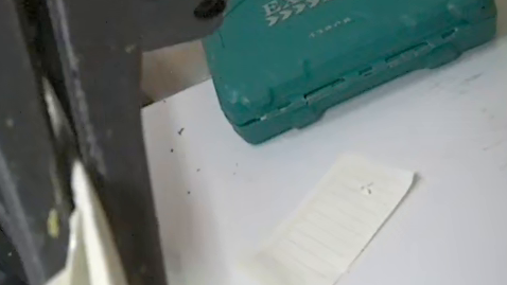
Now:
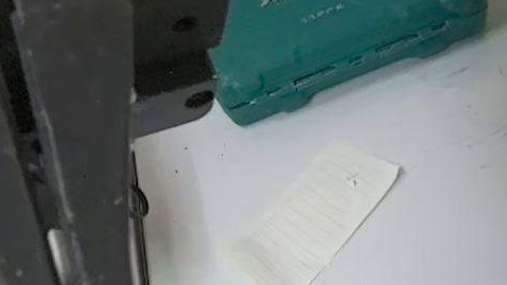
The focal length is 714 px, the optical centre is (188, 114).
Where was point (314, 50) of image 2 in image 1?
[323, 62]
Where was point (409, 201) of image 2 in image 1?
[427, 206]
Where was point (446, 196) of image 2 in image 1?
[464, 198]
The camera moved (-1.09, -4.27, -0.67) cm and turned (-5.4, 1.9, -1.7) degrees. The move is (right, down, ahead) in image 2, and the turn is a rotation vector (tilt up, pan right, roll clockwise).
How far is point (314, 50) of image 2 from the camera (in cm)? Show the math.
Same point in image 1: (323, 62)
Lens distortion: small
Without the rotation = (323, 62) rotated by (5.4, -1.9, 1.7) degrees = (302, -2)
Shift in y = -2 - 50 = -52 px
Pixels from centre = -2 - 114 = -116 px
Depth = (focal length * move down - pixels from centre * move ahead) / shift = (714 * (-4.27) - (-116) * (-0.67)) / (-52) = (-3048.78 - 77.72) / (-52) = -3126.5 / (-52) = 60.1 cm
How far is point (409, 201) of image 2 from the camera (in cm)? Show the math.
Same point in image 1: (427, 206)
Lens distortion: small, but non-square pixels can throw off triangulation
Estimated depth: about 52.8 cm
